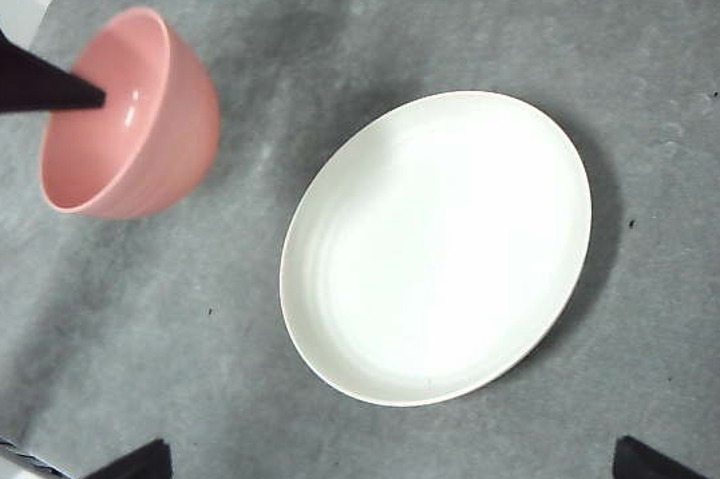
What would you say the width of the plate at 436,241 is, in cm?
19.7

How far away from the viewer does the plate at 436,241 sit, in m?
0.372

